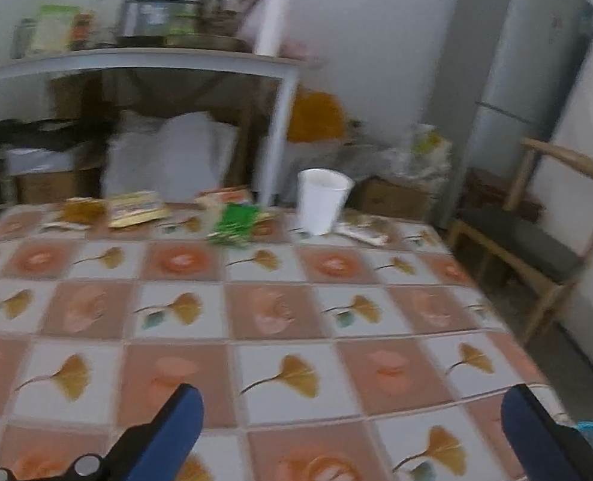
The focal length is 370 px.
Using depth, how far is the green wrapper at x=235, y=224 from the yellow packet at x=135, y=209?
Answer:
0.154 m
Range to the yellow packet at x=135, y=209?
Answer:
0.498 m
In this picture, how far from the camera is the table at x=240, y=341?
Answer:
0.331 m
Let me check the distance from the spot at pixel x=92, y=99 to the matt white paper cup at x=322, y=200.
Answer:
1.724 m
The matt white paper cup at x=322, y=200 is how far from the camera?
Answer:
0.531 m
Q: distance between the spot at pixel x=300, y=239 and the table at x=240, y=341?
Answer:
0.236 m
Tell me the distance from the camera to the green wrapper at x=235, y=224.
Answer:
0.492 m
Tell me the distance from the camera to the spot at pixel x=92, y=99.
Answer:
1.631 m
